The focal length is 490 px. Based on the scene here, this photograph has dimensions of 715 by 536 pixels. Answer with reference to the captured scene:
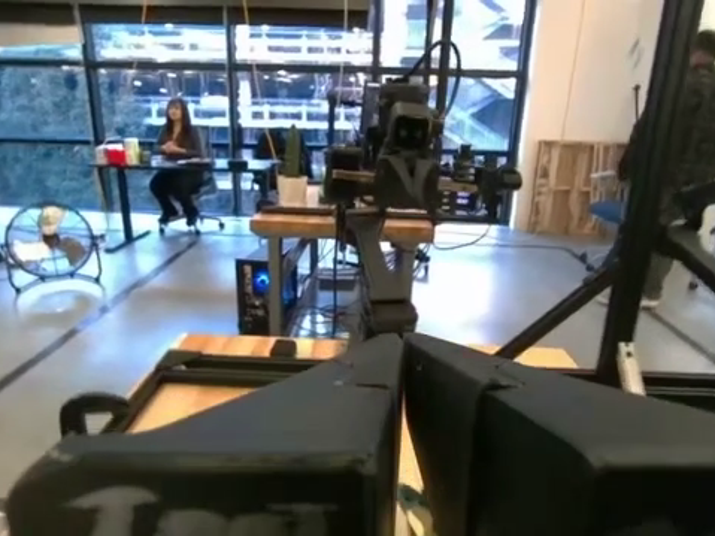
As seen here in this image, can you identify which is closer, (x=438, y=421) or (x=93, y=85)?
(x=438, y=421)

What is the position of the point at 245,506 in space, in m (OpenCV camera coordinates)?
(-0.008, 0.017, 0.035)

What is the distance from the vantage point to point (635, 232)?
68.0 cm

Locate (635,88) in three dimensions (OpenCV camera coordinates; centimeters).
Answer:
(253.1, -163.2, 438.1)

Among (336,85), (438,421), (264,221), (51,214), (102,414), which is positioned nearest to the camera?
(438,421)

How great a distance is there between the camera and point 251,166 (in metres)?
4.210

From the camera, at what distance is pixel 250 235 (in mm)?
4891

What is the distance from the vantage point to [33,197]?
15.858 ft

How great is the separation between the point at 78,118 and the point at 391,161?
510.5 cm

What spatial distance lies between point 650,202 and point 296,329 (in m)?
2.096

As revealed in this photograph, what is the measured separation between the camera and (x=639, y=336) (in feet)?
9.605

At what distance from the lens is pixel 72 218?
148.24 inches

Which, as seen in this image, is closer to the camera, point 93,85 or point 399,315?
point 399,315

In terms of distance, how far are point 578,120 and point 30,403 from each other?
15.384 ft

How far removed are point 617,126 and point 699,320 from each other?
2131mm

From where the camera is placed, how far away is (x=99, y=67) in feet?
15.012

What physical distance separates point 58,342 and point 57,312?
19.08 inches

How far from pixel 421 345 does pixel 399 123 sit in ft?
1.640

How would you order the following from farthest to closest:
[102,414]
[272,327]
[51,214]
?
1. [51,214]
2. [272,327]
3. [102,414]

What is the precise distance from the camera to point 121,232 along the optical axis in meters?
4.606

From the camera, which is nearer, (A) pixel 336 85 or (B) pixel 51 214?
(B) pixel 51 214

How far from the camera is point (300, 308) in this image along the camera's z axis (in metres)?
2.762

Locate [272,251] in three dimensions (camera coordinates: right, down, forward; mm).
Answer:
(-376, -72, 2145)
